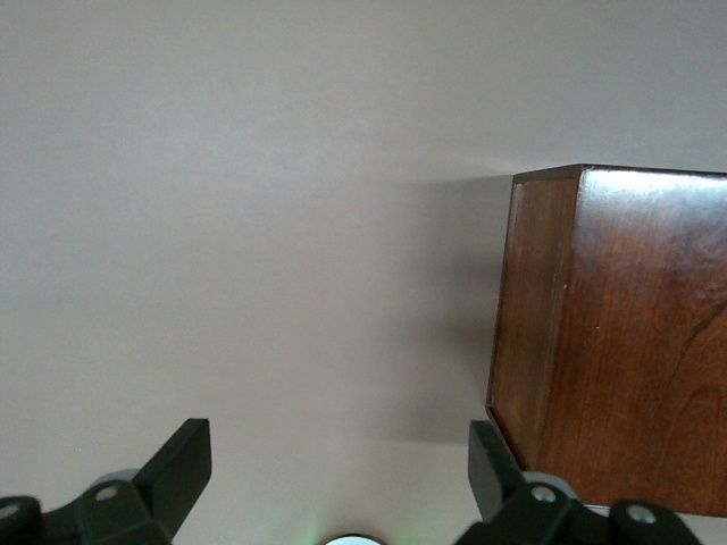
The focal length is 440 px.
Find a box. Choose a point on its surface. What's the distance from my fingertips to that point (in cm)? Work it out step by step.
Where the fingertips would meet: at (339, 443), depth ≈ 16.4 cm
Box: at (618, 341), depth ≈ 41.9 cm
Forward = object depth − fingertip depth = 41.9 − 16.4 = 25.5 cm
Right of the fingertips ≈ 25.1 cm
Down from the fingertips ≈ -0.1 cm
Distance = √(forward² + right² + down²) = √(25.5² + 25.1² + (-0.1)²) = 35.8 cm
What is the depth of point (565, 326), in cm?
41.9
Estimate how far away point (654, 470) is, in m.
0.441
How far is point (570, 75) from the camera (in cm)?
57.7
